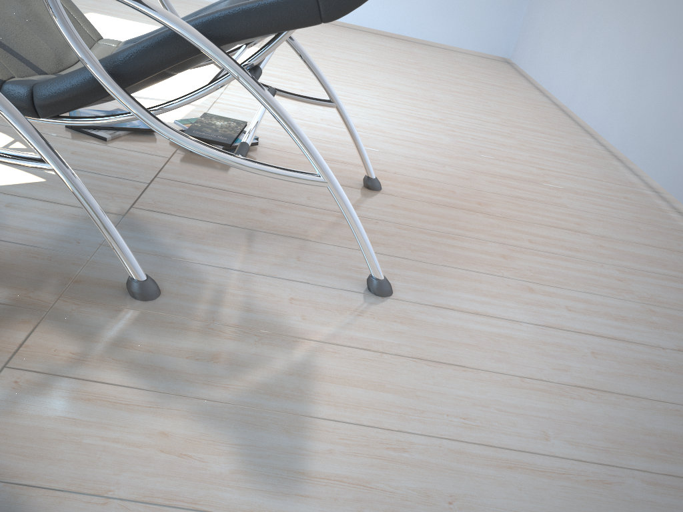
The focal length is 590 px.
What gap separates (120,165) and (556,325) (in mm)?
1519

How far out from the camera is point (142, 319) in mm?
1357

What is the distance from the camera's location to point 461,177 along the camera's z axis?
2.66 m

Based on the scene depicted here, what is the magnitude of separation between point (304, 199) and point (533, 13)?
4.43 m

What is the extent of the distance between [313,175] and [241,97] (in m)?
1.73

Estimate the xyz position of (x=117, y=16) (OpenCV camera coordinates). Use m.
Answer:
(-1.58, -1.69, 4.16)

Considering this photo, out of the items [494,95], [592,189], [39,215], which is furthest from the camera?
[494,95]

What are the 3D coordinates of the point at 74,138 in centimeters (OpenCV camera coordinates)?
(-98, -43, 217)

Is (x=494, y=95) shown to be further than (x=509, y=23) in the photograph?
No

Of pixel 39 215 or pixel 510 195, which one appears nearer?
pixel 39 215

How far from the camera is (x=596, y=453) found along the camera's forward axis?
1274 mm

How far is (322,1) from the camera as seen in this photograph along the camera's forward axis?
4.35ft

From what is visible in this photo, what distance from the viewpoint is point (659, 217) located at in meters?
2.74

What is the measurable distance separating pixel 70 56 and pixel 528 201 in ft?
6.07

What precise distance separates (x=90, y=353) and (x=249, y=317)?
37 centimetres

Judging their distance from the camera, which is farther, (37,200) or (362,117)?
(362,117)

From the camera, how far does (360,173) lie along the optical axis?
2.45 metres

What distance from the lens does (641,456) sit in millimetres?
1295

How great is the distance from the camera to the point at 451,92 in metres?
4.21

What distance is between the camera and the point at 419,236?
2.04 meters

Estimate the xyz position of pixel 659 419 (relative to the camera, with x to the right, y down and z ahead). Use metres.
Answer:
(0.77, 0.39, 1.42)

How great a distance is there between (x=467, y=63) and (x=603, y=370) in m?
4.50

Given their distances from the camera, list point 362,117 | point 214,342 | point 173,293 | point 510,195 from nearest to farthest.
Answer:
point 214,342 < point 173,293 < point 510,195 < point 362,117
